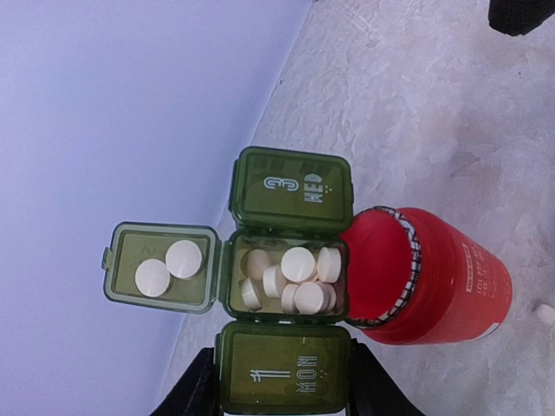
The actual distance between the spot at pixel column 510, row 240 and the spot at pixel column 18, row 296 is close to 68.3 cm.
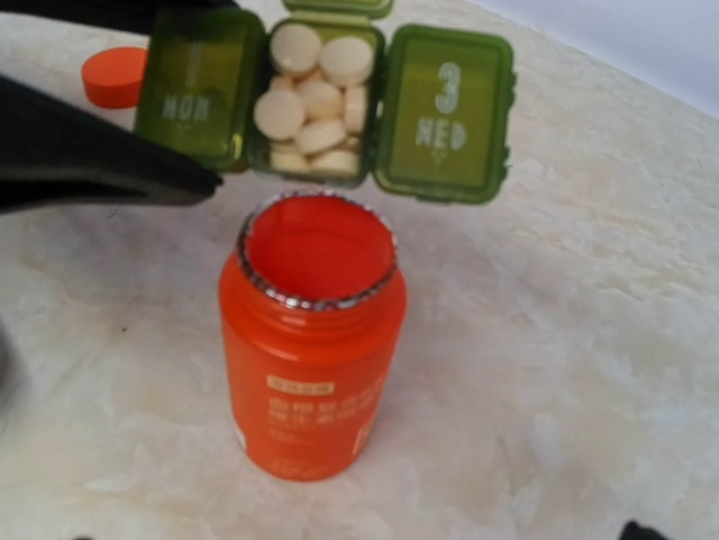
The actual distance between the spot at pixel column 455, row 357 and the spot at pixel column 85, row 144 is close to 19.0 cm.
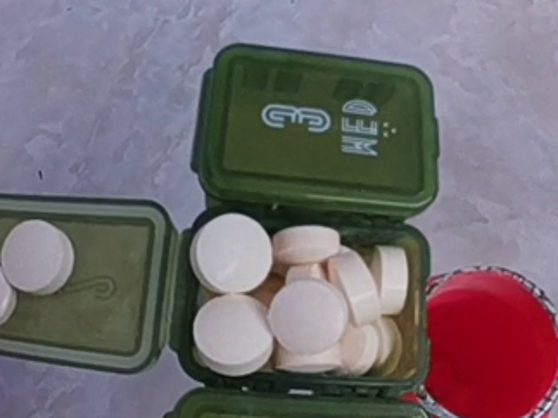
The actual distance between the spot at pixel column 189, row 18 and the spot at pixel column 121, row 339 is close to 26.3 cm.
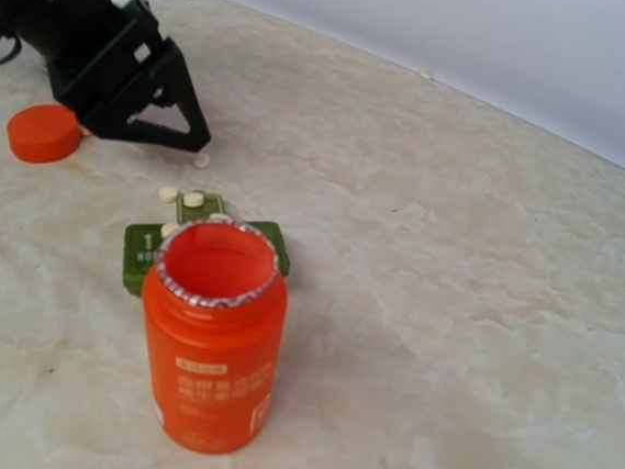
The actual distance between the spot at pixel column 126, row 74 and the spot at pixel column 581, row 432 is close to 31.4 cm.
